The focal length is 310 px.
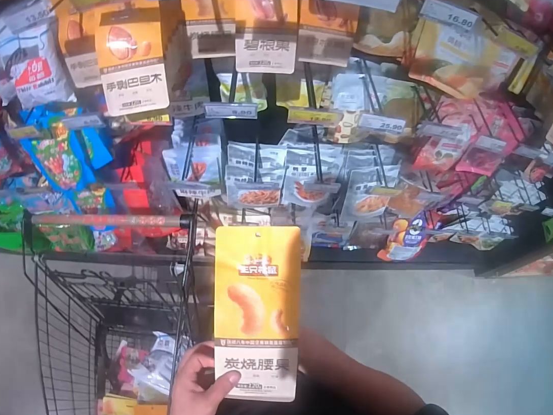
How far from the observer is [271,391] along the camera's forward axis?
36.8 centimetres

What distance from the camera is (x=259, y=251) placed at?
0.40m

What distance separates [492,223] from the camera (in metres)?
1.17

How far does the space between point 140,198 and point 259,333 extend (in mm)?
685

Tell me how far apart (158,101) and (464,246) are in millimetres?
1540

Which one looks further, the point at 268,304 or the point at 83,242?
the point at 83,242

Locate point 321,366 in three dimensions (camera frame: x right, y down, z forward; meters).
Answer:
(0.071, 0.228, 0.412)

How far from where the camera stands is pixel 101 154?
0.72 metres

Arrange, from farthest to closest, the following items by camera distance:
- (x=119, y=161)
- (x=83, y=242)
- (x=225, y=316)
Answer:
(x=83, y=242), (x=119, y=161), (x=225, y=316)

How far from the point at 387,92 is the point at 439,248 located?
99.4cm

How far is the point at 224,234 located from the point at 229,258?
3.3cm

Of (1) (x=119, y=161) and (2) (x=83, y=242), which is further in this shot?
(2) (x=83, y=242)

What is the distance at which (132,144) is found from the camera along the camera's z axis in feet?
2.95

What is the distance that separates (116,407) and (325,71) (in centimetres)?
108.3

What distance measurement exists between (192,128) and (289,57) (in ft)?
1.55

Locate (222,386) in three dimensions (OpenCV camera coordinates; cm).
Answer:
(-6.5, 23.0, 35.2)

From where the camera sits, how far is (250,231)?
15.82 inches

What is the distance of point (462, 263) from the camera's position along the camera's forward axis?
4.760ft

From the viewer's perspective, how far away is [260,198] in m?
1.01

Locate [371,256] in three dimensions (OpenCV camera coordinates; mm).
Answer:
(442, 216, 1385)

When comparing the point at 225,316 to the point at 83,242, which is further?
the point at 83,242

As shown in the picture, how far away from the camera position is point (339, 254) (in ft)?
4.48

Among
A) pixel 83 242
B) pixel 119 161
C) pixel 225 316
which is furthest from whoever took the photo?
pixel 83 242
